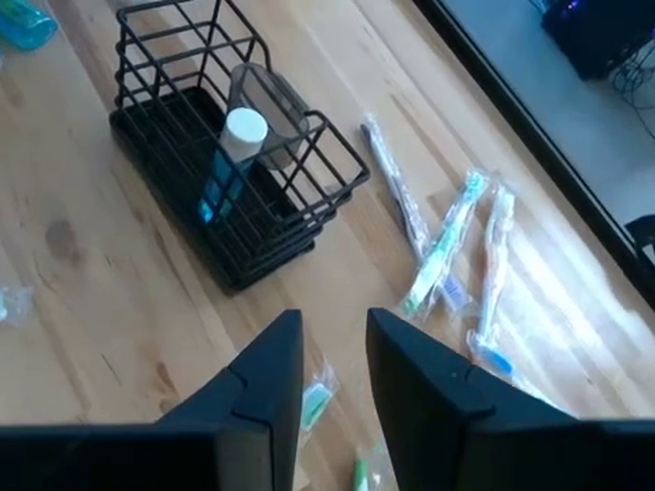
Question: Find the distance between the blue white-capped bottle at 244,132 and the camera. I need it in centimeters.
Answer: 23.5

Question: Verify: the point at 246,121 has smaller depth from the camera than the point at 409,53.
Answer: yep

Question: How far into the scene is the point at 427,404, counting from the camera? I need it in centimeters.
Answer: 7.0

